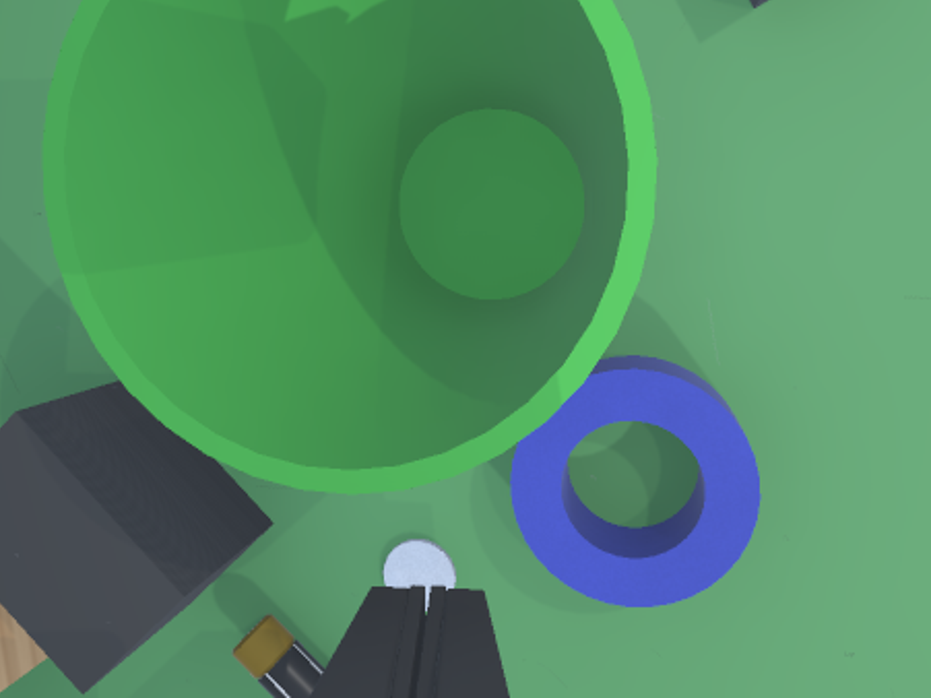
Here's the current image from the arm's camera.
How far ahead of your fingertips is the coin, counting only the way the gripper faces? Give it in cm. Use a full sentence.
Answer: Measured along the approach axis, the fingertips are short of the coin by 8 cm.
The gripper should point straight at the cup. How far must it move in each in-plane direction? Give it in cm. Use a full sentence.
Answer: Aligning the claw with the cup in the tool frame takes 2 cm to the left and 4 cm up.
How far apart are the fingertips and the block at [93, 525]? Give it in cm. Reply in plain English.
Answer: Straight-line range from the fingertips to the block at [93, 525]: 10 cm.
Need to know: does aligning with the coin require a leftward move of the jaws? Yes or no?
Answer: Yes
